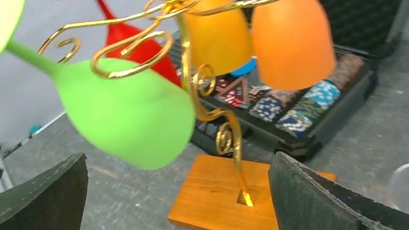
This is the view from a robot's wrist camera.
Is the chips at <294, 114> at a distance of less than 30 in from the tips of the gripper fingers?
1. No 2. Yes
2
